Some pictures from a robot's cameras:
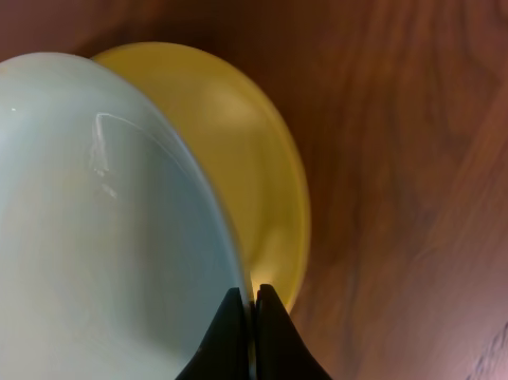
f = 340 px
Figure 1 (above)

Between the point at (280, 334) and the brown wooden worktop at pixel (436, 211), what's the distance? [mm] It comes to 112 millimeters.
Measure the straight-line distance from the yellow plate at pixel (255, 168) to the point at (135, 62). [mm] Roughly 88 millimeters.
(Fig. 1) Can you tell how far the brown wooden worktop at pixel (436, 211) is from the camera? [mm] I'd estimate 149 millimeters.
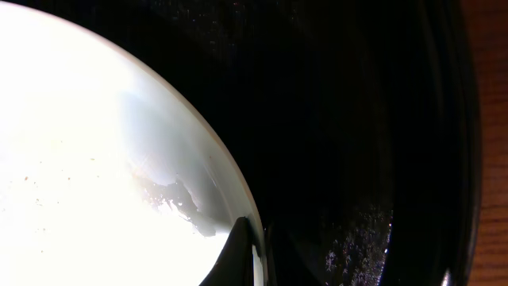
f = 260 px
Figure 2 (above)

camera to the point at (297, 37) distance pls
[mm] 88 millimeters or so.
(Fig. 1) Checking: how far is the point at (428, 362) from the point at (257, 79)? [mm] ~153 millimeters
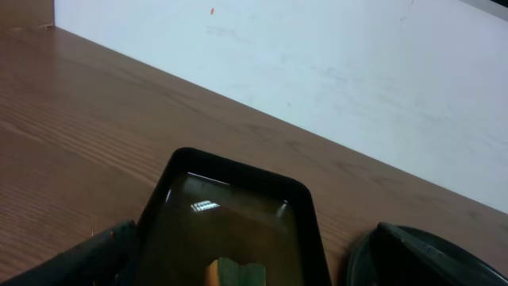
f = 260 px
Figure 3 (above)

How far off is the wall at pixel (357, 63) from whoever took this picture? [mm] About 527 millimeters.
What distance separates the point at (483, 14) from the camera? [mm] 464 millimeters.
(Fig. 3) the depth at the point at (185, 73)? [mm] That's 582 millimeters.
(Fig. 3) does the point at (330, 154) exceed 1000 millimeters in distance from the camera no
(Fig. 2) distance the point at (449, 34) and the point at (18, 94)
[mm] 160 millimeters or so.
